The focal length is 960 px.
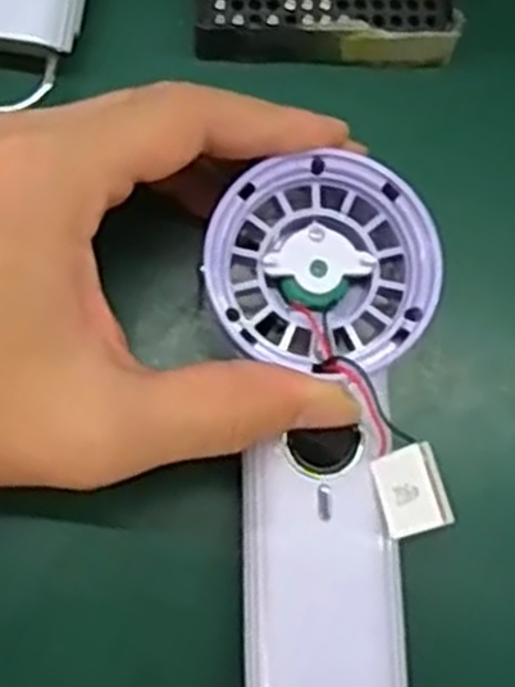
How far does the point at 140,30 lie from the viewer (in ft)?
1.110

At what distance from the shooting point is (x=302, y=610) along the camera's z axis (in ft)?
0.864

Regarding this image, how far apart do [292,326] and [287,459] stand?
1.37 inches

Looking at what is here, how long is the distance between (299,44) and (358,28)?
0.020 metres

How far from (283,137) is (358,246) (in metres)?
0.038

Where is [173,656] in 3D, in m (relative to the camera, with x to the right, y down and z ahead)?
(-0.025, 0.090, 0.300)

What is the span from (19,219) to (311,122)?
0.087 m

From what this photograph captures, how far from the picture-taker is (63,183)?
21.9cm

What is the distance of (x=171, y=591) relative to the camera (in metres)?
0.303

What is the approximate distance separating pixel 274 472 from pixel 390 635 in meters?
0.049

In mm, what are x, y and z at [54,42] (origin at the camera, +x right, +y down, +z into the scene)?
(-66, -97, 299)

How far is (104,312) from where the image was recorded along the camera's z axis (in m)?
0.235

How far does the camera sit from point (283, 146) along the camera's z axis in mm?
255

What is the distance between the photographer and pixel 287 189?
0.884 ft

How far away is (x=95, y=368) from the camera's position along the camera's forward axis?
0.741ft

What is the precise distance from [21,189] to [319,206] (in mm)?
89

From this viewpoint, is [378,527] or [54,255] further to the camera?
[378,527]

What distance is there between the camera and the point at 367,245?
26.8 cm

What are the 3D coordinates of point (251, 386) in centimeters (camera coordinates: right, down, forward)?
(-0.2, 1.0, 24.2)
